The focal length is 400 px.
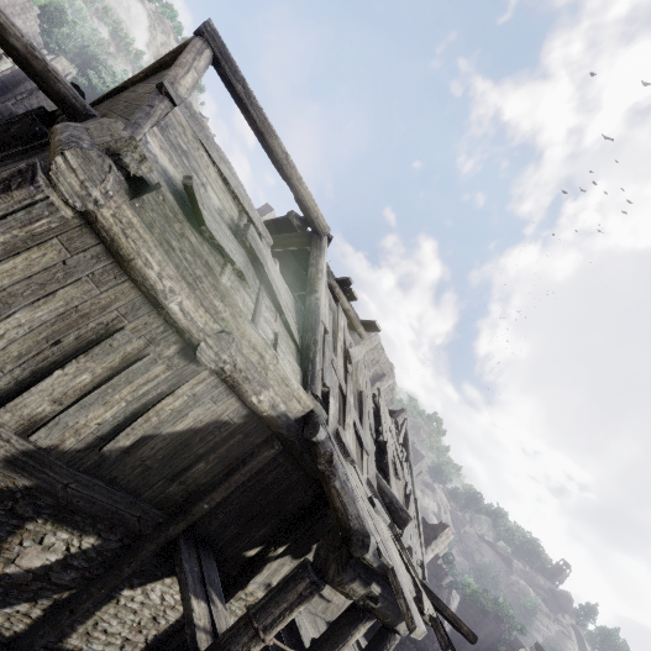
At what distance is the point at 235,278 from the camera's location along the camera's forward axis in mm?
5723

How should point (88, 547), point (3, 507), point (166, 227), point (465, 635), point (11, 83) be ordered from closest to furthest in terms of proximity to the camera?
point (166, 227) < point (3, 507) < point (88, 547) < point (465, 635) < point (11, 83)

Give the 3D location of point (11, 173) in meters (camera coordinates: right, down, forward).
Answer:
(-2.79, -1.35, 3.52)

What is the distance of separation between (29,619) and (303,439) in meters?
4.61

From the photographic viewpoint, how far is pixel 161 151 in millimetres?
4735

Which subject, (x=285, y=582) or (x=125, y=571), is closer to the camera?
(x=285, y=582)

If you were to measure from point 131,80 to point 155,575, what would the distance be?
10044 mm

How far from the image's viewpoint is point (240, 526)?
7320 millimetres

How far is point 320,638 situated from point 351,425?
3.60 meters

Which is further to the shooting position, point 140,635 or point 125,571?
point 140,635

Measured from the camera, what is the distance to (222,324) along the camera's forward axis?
5367 millimetres

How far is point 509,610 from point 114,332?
40972mm

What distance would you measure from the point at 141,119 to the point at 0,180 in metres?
1.85

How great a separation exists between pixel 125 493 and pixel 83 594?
184cm

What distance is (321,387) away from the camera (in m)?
7.72

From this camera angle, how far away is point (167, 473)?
19.6 ft

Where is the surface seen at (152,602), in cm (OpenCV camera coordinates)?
(-300, 478, 695)

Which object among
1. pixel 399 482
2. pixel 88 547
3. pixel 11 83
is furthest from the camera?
pixel 11 83

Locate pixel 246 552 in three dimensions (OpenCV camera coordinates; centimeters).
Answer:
(-154, 439, 774)

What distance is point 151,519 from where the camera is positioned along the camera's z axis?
241 inches

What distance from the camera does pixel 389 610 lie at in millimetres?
6759

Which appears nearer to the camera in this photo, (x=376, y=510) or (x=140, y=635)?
(x=376, y=510)

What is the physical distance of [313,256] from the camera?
385 inches
